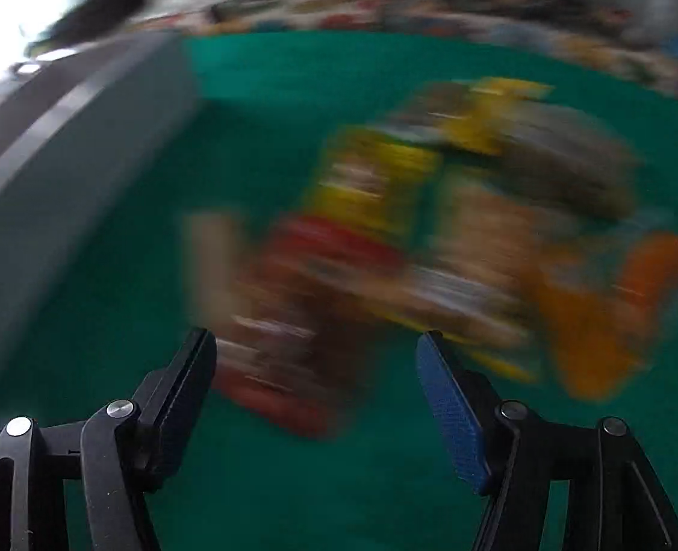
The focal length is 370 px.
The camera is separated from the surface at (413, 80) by 345 mm.
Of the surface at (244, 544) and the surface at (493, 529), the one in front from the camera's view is the surface at (493, 529).
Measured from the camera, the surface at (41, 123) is 209 mm away.
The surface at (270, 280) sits 194 mm from the camera.
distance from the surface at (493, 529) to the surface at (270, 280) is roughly 164 mm
